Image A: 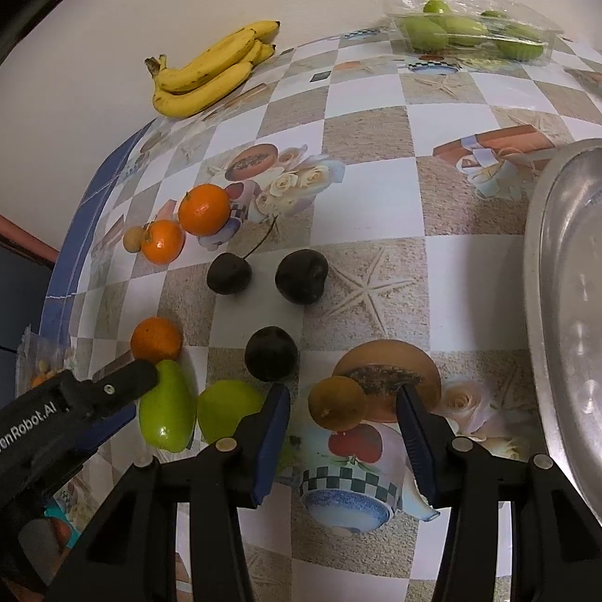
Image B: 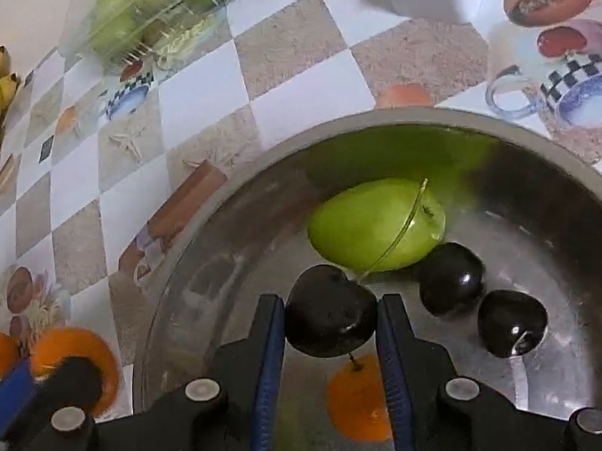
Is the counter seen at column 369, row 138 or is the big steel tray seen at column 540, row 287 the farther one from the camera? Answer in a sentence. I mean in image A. The farther one is the counter.
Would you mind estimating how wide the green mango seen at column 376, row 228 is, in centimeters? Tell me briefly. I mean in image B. 4 cm, roughly.
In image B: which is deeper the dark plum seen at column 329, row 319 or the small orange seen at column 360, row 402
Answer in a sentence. The small orange is further.
